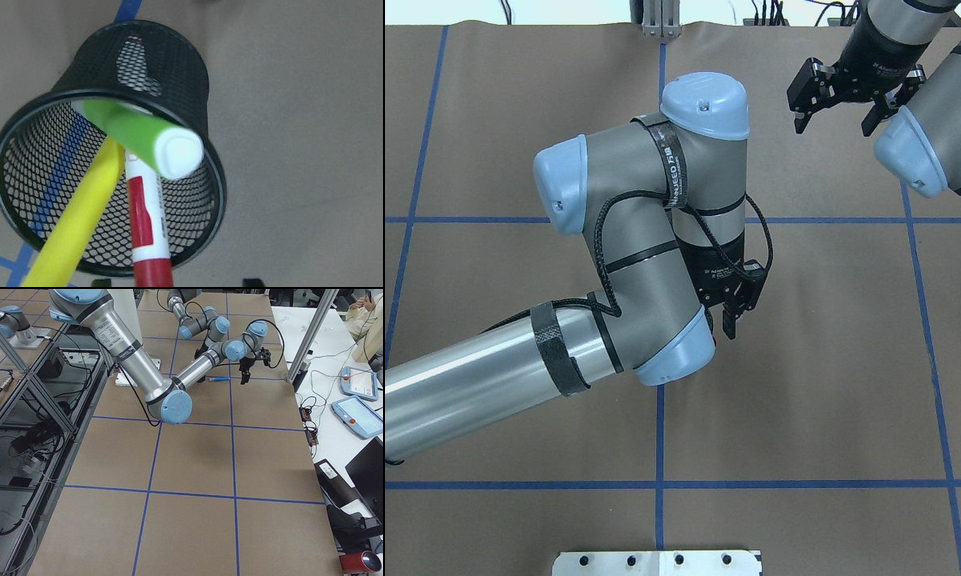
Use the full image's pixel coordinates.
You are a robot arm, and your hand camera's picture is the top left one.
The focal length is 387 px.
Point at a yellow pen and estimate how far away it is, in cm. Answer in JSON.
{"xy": [82, 221], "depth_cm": 14.0}
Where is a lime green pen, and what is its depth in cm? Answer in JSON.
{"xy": [139, 134], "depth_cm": 12.1}
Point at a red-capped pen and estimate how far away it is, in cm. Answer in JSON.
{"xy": [150, 268], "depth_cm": 13.6}
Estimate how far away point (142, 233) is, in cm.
14.1
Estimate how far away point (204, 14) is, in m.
0.21
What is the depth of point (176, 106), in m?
0.14
